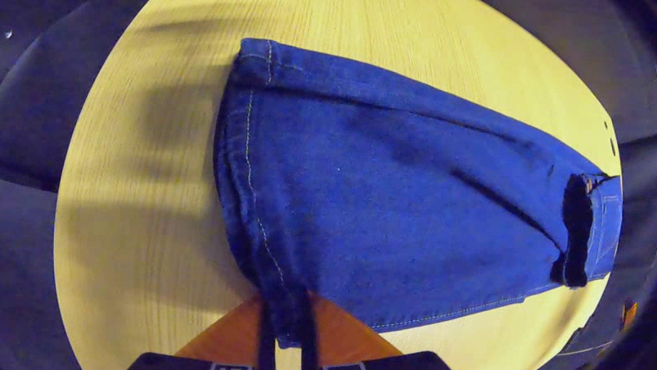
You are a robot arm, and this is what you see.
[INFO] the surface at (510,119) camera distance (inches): 7.3
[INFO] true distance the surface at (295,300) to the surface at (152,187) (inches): 4.2
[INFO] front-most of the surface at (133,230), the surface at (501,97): surface at (133,230)
